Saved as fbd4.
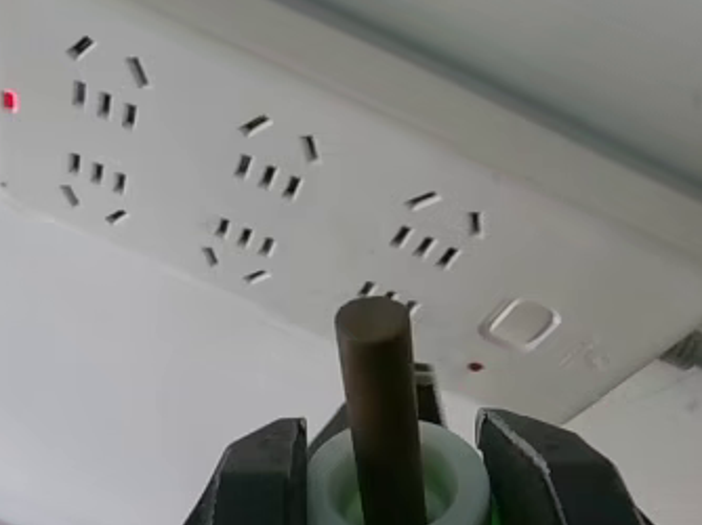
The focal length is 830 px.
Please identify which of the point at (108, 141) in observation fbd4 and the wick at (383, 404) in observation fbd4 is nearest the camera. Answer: the wick at (383, 404) in observation fbd4
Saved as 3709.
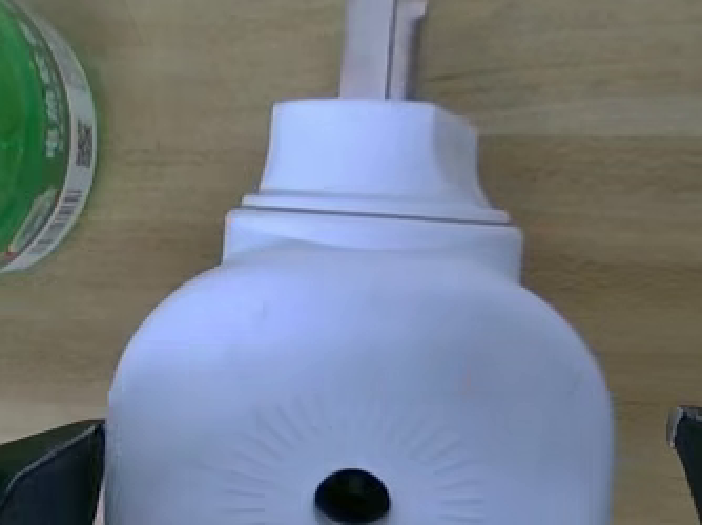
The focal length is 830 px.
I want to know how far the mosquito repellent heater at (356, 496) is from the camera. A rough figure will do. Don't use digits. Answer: eighty-seven millimetres
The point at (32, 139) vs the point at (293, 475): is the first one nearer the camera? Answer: no
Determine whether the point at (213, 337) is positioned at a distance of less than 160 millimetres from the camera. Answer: yes
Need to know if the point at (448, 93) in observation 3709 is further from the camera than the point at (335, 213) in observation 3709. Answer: yes
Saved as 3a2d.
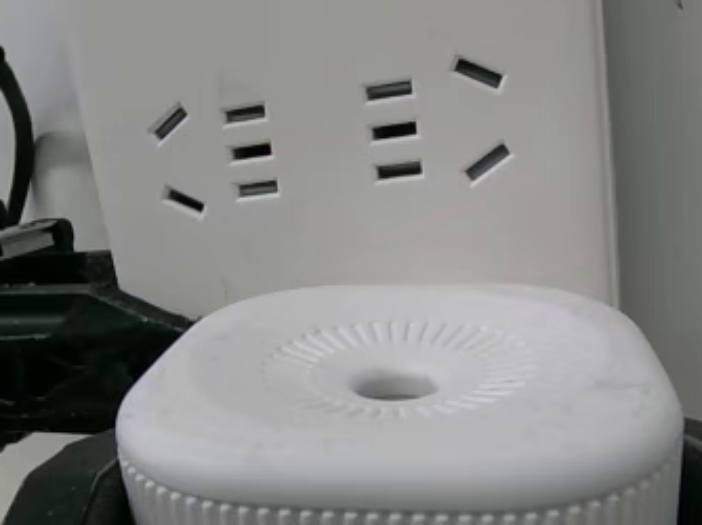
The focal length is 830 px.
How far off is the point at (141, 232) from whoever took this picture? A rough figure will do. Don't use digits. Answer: one hundred forty-seven millimetres
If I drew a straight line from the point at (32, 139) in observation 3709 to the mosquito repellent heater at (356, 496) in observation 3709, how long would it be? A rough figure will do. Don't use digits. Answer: sixty-three millimetres
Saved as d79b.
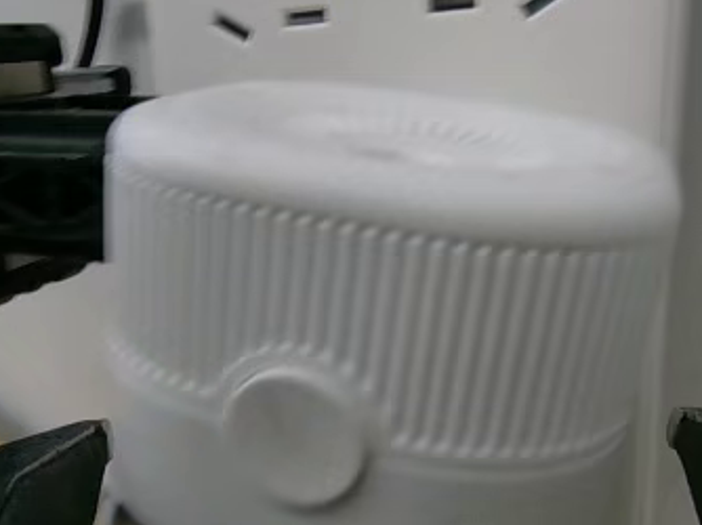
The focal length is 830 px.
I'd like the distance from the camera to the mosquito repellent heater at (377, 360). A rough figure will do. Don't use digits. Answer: seventy-one millimetres
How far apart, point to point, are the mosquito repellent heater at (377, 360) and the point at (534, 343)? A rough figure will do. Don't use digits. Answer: fourteen millimetres
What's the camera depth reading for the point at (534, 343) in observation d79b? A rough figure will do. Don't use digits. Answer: seventy-three millimetres
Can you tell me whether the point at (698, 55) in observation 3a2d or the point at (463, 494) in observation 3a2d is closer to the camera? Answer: the point at (463, 494) in observation 3a2d
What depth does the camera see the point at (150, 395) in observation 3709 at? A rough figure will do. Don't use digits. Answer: eighty-seven millimetres
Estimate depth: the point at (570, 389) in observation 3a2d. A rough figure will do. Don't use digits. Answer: seventy-nine millimetres
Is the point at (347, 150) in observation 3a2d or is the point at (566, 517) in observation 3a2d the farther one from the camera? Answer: the point at (347, 150) in observation 3a2d
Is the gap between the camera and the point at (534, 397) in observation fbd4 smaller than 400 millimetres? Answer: yes
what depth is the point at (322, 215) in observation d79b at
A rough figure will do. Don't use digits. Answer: seventy millimetres
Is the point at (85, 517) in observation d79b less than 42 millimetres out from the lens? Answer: no
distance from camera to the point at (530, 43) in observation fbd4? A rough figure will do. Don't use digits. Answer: one hundred seventy-eight millimetres
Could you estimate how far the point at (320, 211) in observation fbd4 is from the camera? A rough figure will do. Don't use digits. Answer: one hundred ninety-seven millimetres
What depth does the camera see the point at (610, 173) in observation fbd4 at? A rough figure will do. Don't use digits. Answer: one hundred eighty-five millimetres
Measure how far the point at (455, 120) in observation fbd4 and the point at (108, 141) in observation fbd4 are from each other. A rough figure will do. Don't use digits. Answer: eighty-two millimetres
